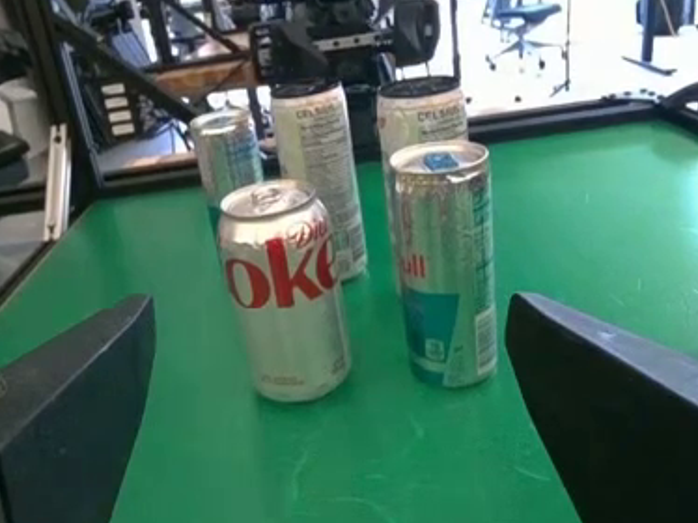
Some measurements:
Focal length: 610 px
Going sideways from the left border of the picture to the Diet Coke can near <277, 236>, would the path cross the blue-tabbed can near <443, 169>'s horizontal position?
no
Reading this image like a line of Arabic text, which would you reach first, the blue-tabbed can near <443, 169> or the Diet Coke can near <277, 236>?
the blue-tabbed can
